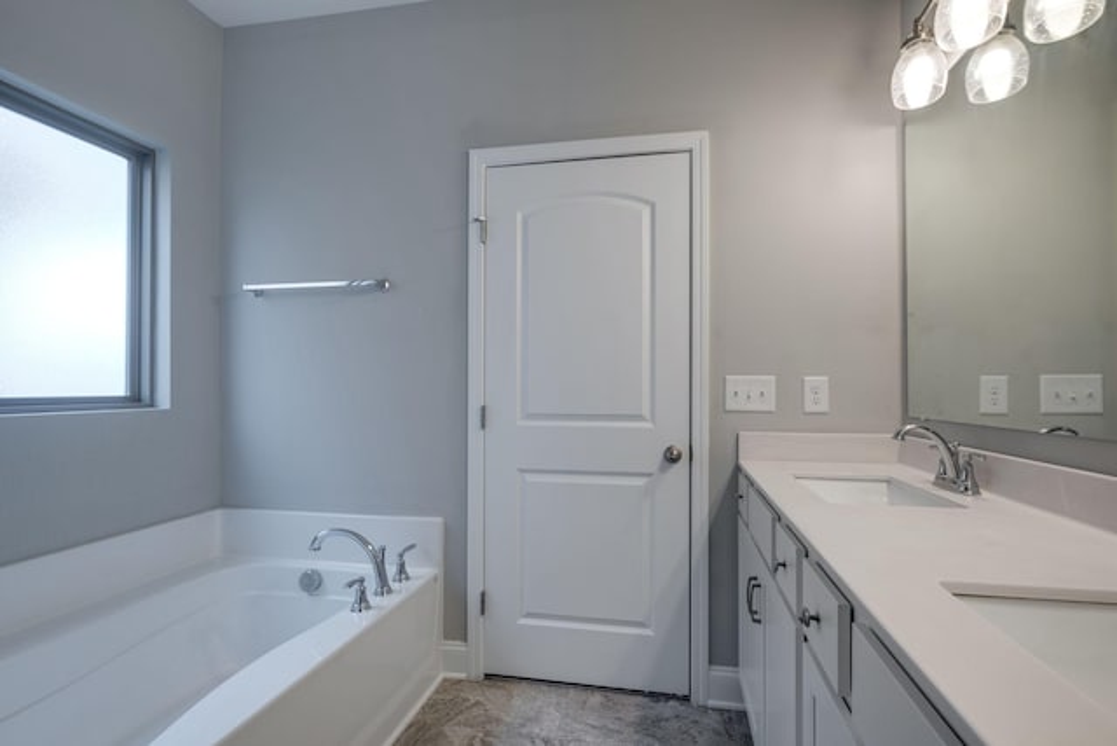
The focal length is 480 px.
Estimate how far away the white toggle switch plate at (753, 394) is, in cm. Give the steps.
Opposite edges: (724, 394), (776, 394)
Actual span ≈ 18.5 cm
Span in the image = 776 - 724 = 52 px
Distance from the camera = focal length * actual span / span in the image = 480 * 18.5 / 52 = 170.8 cm
